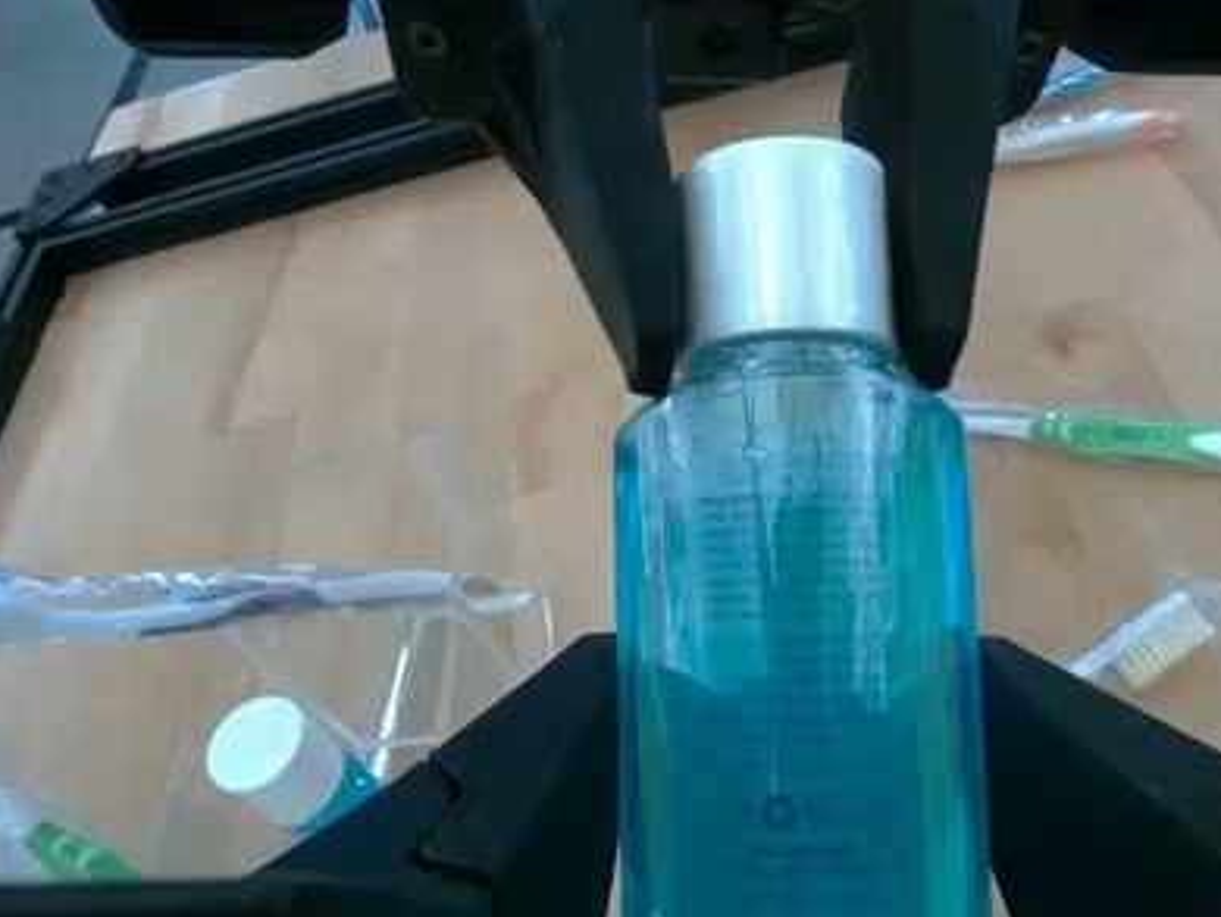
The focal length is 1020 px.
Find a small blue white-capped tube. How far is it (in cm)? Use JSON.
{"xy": [286, 765], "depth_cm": 21.2}
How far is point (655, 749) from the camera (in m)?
0.09
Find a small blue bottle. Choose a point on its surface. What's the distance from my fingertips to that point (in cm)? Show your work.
Where the fingertips would meet: at (794, 672), depth ≈ 11.0 cm
Small blue bottle: at (806, 865), depth ≈ 8.2 cm
Ahead = object depth - fingertip depth = 8.2 - 11.0 = -2.8 cm
Right of the fingertips ≈ -0.2 cm
Down from the fingertips ≈ 1.1 cm
Distance = √(ahead² + right² + down²) = √((-2.8)² + (-0.2)² + 1.1²) = 3.0 cm
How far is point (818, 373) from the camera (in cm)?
9.1
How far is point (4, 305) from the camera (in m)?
0.51
